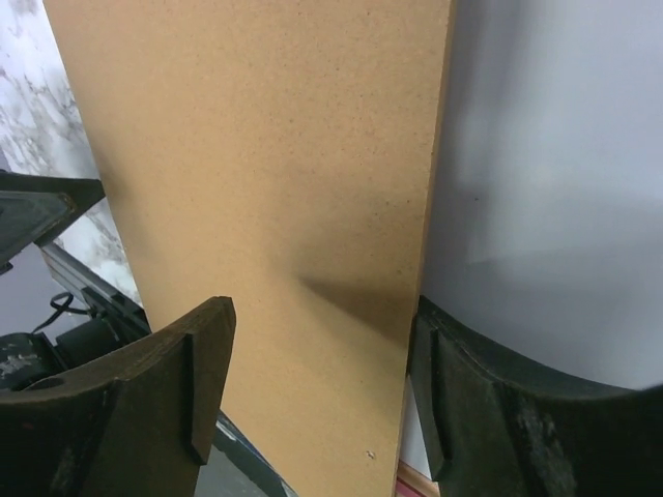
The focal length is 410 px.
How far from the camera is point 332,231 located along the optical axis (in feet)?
0.469

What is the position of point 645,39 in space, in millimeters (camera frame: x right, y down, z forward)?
(65, -44, 84)

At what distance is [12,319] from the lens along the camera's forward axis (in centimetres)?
66.9

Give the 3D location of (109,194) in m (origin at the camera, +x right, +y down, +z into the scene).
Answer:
(-0.177, -0.045, 0.317)

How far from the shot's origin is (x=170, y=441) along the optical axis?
0.090m

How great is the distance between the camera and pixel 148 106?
0.209 metres

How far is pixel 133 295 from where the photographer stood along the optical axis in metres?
0.418

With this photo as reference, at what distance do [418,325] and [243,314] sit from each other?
12.2 cm

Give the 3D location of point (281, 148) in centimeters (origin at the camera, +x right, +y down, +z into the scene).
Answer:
(-1.9, -3.6, 14.5)

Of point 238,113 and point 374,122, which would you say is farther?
point 238,113

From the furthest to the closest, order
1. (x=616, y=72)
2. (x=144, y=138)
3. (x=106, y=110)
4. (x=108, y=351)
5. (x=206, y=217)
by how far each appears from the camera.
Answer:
1. (x=108, y=351)
2. (x=106, y=110)
3. (x=144, y=138)
4. (x=206, y=217)
5. (x=616, y=72)

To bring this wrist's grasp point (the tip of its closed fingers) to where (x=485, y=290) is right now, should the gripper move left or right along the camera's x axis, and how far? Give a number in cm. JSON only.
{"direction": "right", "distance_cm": 5.6}

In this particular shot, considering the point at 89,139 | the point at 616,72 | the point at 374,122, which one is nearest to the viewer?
the point at 616,72

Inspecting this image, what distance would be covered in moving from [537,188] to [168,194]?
0.644 feet

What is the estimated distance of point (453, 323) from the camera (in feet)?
0.358

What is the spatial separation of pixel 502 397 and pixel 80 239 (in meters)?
0.523

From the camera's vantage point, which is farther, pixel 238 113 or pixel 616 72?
pixel 238 113

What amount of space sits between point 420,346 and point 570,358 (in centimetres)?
4.7

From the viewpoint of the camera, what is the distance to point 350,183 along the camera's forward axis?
0.422ft

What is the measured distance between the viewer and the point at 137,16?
0.183 m

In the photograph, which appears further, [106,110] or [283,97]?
[106,110]

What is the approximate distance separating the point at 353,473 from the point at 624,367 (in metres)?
0.144

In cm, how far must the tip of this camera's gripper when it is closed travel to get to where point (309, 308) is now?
2.5

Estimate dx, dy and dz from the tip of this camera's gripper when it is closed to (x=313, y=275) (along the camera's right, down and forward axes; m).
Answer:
(-0.002, -0.010, 0.012)

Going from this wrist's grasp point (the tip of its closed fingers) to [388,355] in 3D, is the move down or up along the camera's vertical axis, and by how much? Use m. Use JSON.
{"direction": "down", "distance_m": 0.019}

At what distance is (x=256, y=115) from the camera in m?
0.148

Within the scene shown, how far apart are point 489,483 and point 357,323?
0.084m
